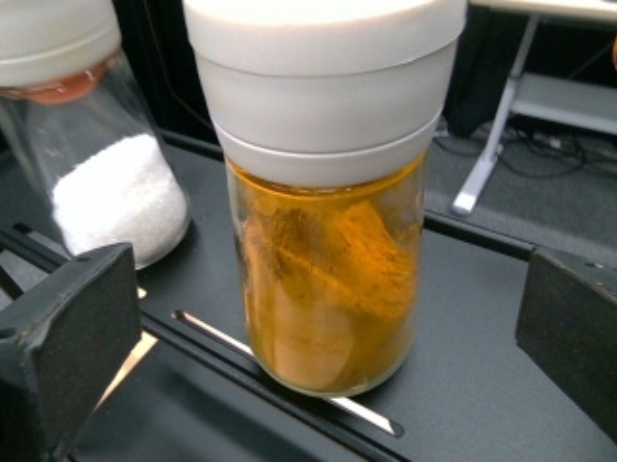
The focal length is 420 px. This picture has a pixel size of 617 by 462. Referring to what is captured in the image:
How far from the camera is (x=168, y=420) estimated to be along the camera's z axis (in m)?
0.425

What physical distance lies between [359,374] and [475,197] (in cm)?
149.3

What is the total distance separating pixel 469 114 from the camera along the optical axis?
185.4 centimetres

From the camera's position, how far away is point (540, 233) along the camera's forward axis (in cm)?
143.4

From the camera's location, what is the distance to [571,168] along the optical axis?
5.486 feet

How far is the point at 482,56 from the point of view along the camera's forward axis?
1696mm

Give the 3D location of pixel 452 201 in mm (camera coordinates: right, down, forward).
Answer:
(530, -111, 1575)

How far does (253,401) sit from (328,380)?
11.99 inches

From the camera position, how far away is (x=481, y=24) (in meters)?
1.621

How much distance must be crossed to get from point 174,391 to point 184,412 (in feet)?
0.090

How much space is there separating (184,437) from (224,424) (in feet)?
0.136

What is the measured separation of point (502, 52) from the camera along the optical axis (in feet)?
5.406

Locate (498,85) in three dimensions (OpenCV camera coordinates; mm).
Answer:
(768, -591, 1726)

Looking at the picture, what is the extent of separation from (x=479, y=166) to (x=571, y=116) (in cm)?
33.4

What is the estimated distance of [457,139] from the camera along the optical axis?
1853 millimetres

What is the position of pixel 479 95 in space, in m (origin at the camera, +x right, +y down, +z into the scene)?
(0.716, -0.573, 1.790)

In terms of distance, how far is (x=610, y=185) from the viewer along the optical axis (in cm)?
159.5
